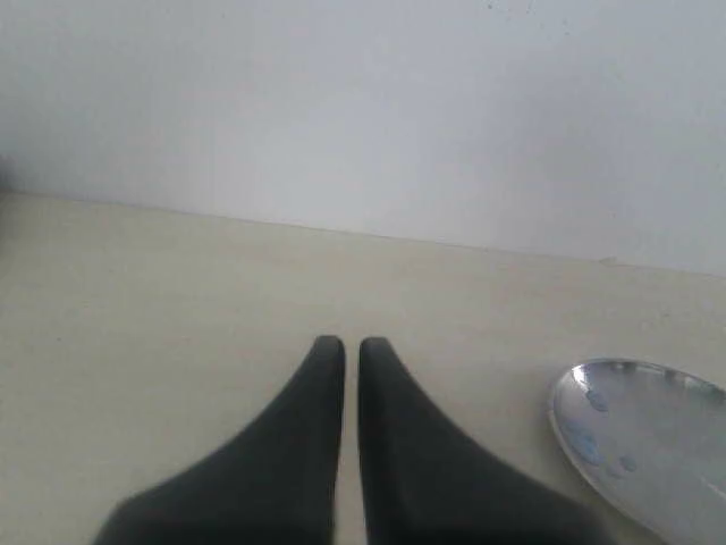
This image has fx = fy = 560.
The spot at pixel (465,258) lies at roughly 66.4 centimetres from the camera.
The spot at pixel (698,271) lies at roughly 71.2 centimetres from the camera.
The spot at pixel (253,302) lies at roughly 52.1 centimetres from the camera.
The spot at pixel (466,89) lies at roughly 59.2 centimetres from the camera.
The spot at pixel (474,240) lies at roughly 68.6 centimetres from the camera.
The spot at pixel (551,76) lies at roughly 58.8 centimetres from the camera.
